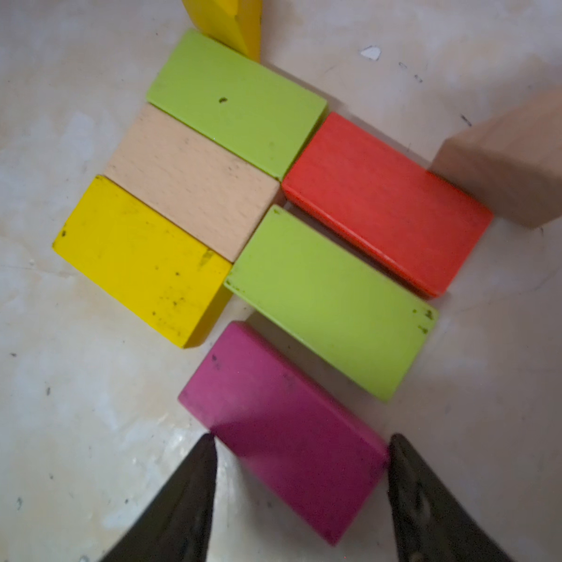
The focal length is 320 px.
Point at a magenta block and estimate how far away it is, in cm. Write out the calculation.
Position in the image: (307, 447)
Edge pixels: (203, 362), (365, 499)
Size in the image = √((365 − 203)² + (499 − 362)²) = 212 px
True size ≈ 5.8 cm
Depth = focal length × true size / size in the image = 320 × 5.8 / 212 = 8.8 cm
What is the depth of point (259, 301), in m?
0.10
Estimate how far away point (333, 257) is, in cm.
9.8
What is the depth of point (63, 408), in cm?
11.7
